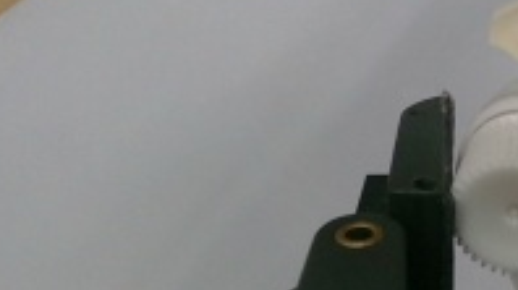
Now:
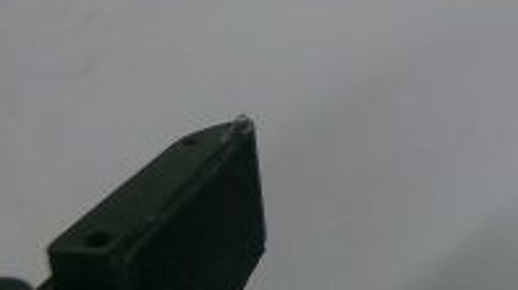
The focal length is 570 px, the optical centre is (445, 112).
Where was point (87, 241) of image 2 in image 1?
on the gripper
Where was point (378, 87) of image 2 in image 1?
out of view
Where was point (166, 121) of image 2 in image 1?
out of view
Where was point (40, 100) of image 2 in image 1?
out of view
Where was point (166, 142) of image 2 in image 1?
out of view
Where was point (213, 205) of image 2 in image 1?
on the gripper
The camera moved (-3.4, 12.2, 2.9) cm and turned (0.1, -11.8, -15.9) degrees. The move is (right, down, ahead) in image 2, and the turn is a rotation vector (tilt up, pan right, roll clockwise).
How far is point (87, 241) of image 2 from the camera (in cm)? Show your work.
Match in image 1: it moves with the camera, so can't triangulate
Depth by eye ≈ 6.3 cm
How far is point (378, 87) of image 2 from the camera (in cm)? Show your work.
Match in image 1: out of view, so can't triangulate
Depth by eye ≈ 17.9 cm
